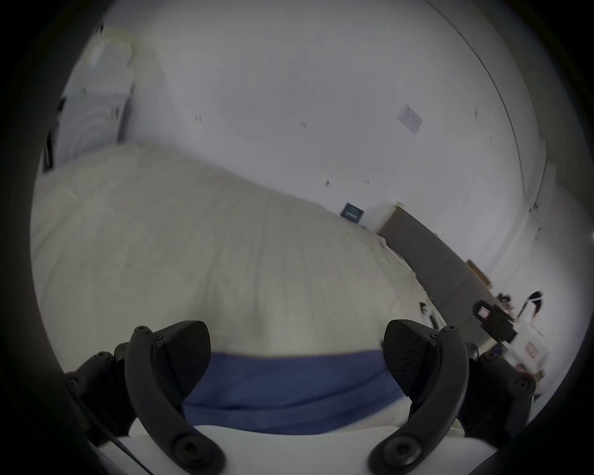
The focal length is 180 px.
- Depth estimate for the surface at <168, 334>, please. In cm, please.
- 5.6 cm
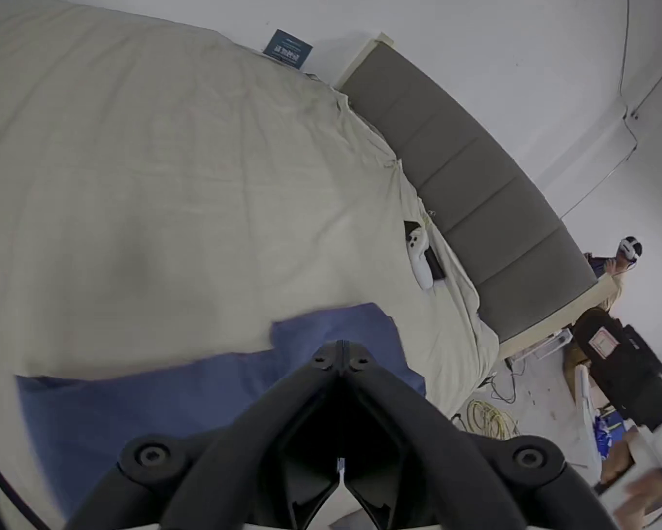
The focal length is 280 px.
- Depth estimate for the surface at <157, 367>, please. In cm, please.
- 21.4 cm
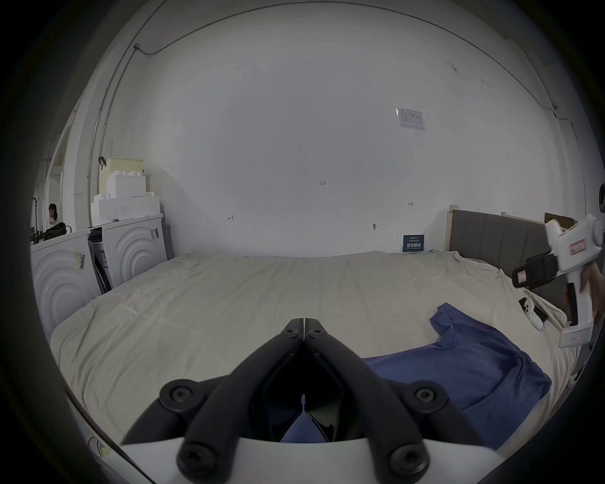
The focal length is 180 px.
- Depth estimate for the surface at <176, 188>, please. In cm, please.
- 116.3 cm
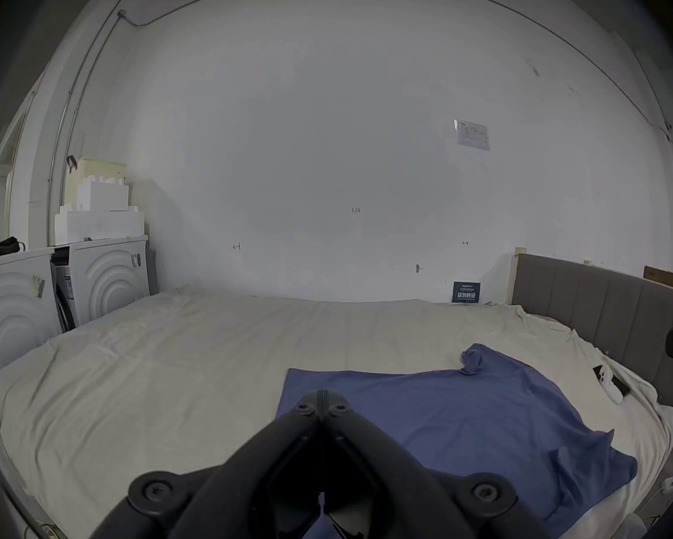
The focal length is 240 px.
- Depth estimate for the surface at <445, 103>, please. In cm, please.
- 107.2 cm
